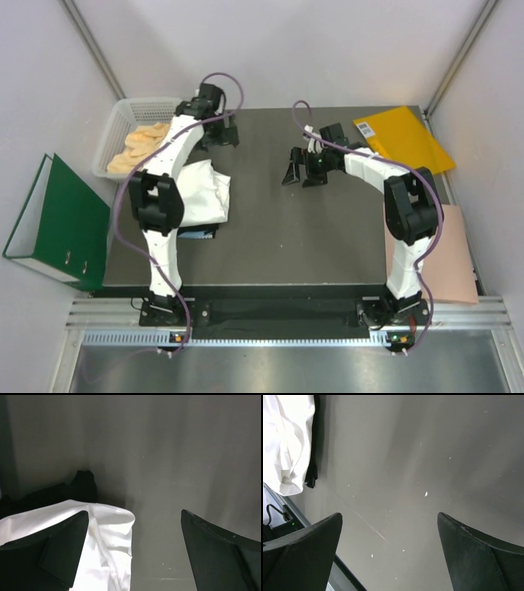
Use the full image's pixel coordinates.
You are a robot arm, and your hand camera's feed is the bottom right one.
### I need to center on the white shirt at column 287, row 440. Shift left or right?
Left.

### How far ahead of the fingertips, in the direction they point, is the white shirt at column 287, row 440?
Roughly 153 mm.

